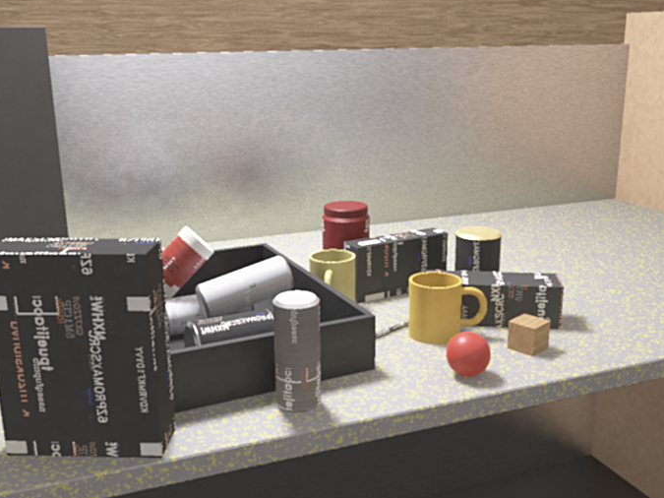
Depth reading at the block at column 528, row 335?
Answer:
101.3 centimeters
From where this photo was taken, how far away is the box at column 80, row 345?
Answer:
74.8 centimeters
Distance of the mug at column 439, row 307 from the lens?
Answer:
104.3 centimeters
Between the can at column 244, row 287 and the surface at column 330, row 204, what's closest to the camera?
Answer:
The can at column 244, row 287
In this picture, how far from the camera is the surface at column 409, row 386?
Answer:
93.4 centimeters
Which has more distance from the camera: the surface at column 310, row 476 or the surface at column 214, row 269?
Answer:
The surface at column 310, row 476
Given the surface at column 363, row 290 and the surface at column 211, row 434, return the one closer to the camera.
Answer:
The surface at column 211, row 434
Tell me if the surface at column 522, row 59 is beyond 100 centimeters from the camera. (yes/no)
Answer:
Yes
